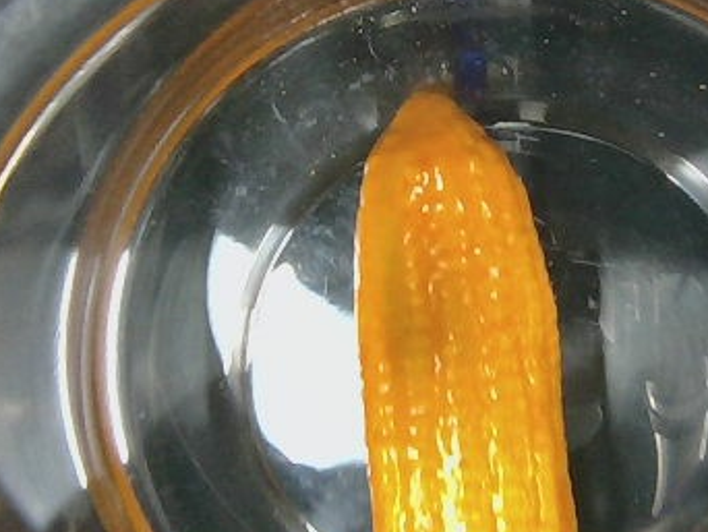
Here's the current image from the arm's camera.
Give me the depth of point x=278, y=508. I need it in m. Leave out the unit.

0.244

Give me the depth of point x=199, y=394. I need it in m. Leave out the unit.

0.236

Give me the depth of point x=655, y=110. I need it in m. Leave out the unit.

0.215

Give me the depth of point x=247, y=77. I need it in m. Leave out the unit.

0.201

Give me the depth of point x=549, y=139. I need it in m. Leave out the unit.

0.225

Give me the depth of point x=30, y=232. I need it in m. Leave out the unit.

0.174

